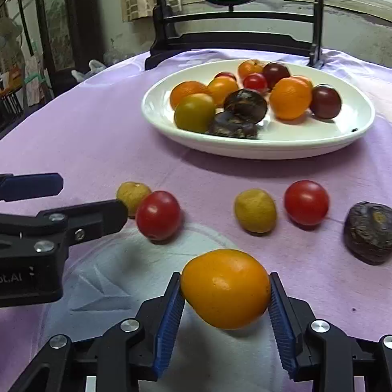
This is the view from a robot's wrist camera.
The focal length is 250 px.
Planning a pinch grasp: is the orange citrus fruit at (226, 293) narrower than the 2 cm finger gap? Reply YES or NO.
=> NO
